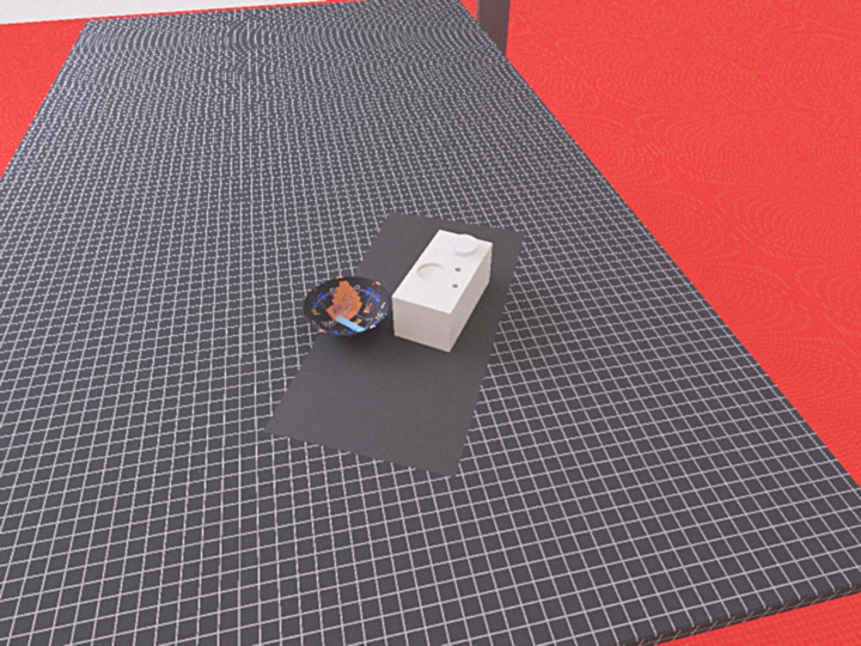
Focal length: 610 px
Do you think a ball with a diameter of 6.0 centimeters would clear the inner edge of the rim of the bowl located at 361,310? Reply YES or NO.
YES
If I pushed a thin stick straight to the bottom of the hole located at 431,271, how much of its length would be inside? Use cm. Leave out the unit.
0.6
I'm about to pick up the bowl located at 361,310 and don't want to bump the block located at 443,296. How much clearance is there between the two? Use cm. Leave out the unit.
0.8
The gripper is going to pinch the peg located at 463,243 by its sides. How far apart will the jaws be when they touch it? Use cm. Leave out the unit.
3.6
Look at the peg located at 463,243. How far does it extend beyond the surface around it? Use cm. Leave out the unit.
0.8
